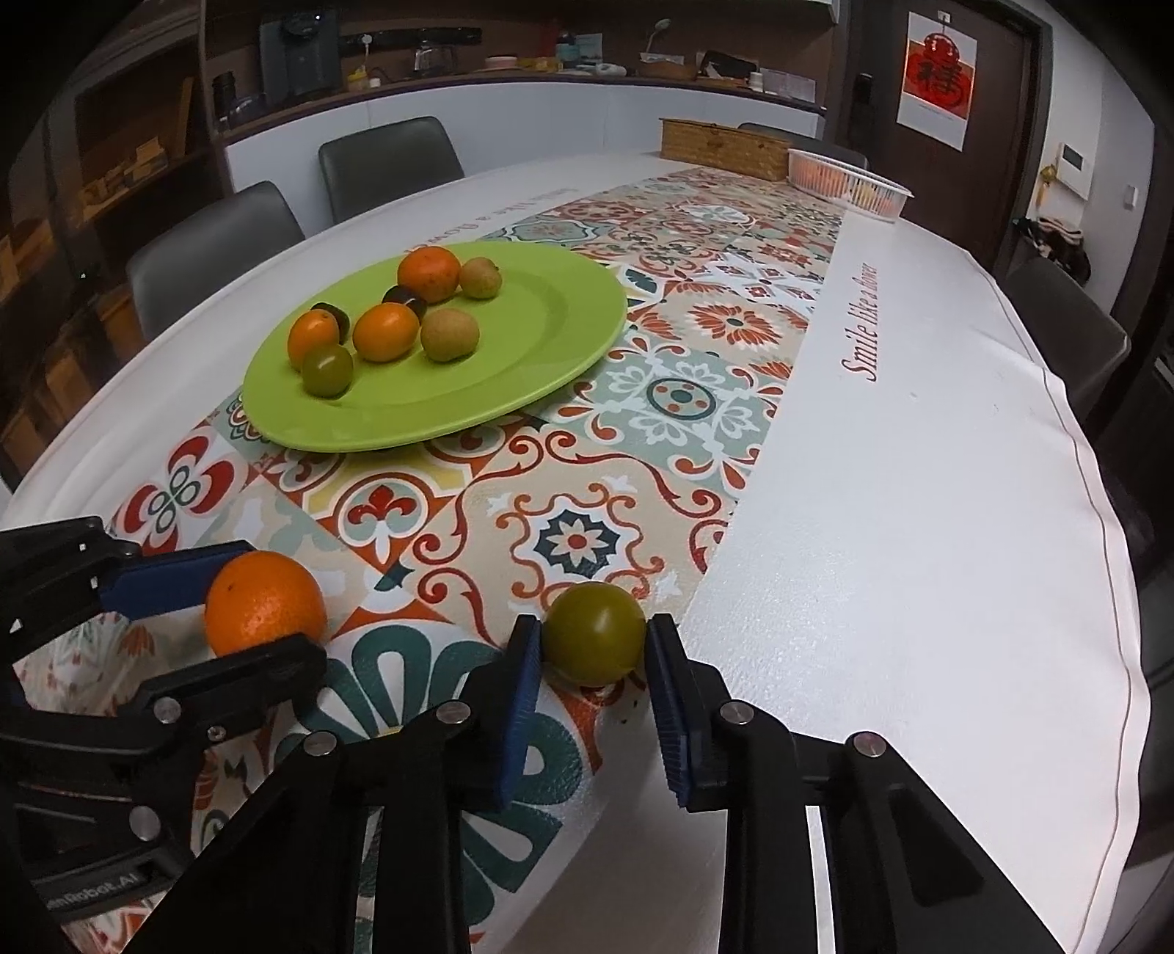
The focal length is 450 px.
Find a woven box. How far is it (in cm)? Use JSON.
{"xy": [703, 144], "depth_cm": 66.9}
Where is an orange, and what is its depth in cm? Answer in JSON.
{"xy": [430, 269], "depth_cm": 23.1}
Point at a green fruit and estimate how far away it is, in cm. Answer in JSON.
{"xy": [593, 630], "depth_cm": 10.8}
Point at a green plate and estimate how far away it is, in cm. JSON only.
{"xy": [560, 310], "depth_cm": 23.2}
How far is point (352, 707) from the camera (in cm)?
11.3
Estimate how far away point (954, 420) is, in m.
0.206
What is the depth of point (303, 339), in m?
0.185
